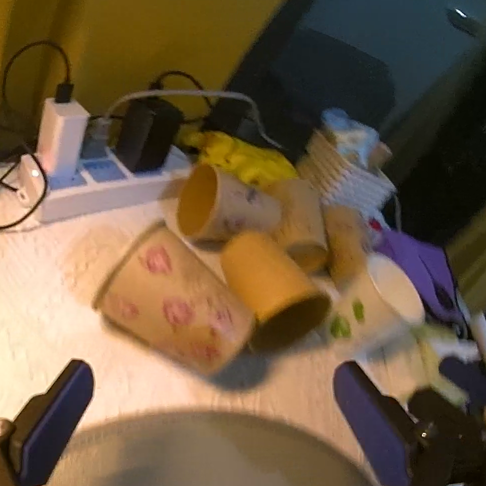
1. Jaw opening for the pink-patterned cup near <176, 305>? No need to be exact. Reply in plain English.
8 centimeters, roughly.
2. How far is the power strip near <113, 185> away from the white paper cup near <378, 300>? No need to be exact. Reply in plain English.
About 24 centimeters apart.
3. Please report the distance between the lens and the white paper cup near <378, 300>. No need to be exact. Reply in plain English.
Maybe 21 centimeters.
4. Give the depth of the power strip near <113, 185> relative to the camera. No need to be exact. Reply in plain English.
About 25 centimeters from the camera.
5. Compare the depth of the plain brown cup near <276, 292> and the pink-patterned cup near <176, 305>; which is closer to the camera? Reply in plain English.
Should be the pink-patterned cup.
